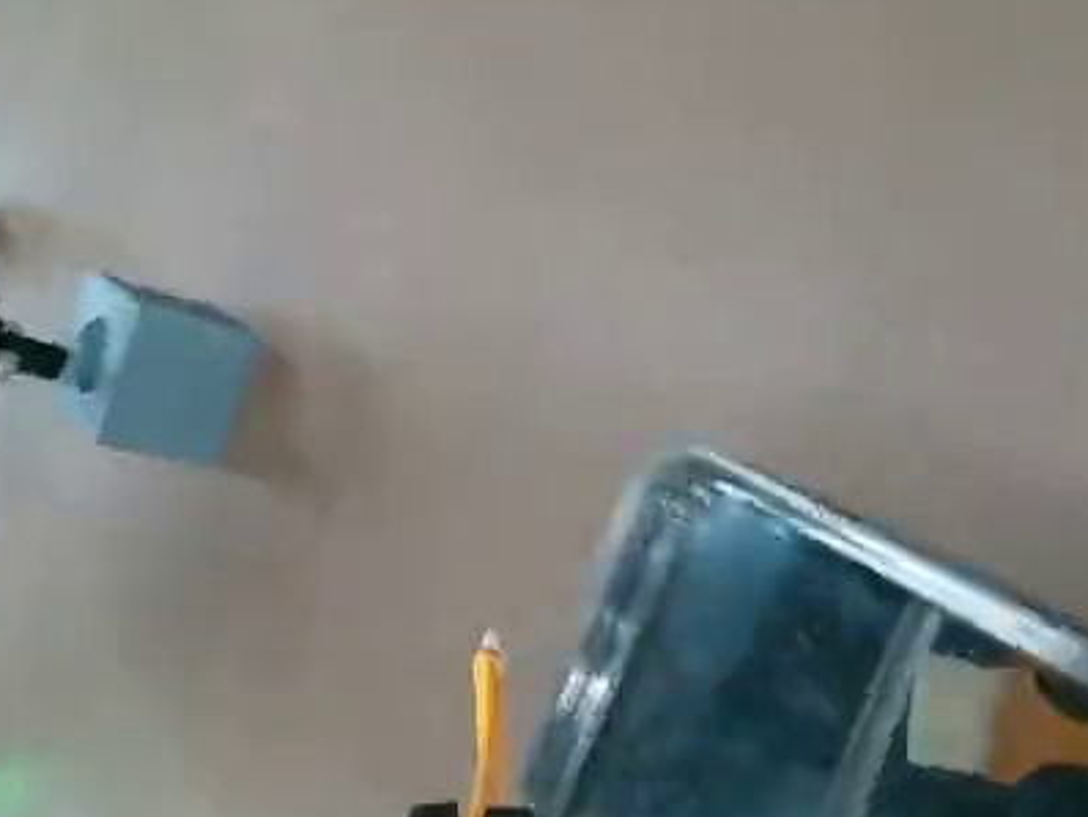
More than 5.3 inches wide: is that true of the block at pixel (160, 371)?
no
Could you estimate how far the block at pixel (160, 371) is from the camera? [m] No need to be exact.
approximately 0.62 metres
